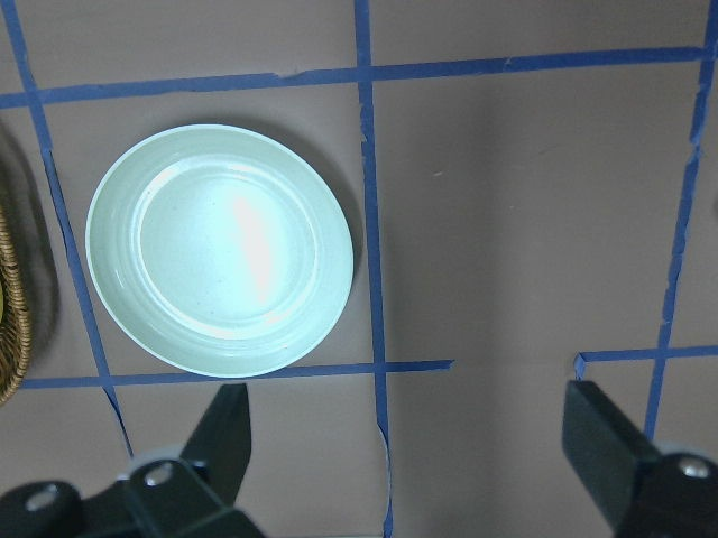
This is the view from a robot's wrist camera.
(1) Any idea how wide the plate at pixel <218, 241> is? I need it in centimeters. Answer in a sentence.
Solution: The real-world width of the plate at pixel <218, 241> is close to 19.6 cm.
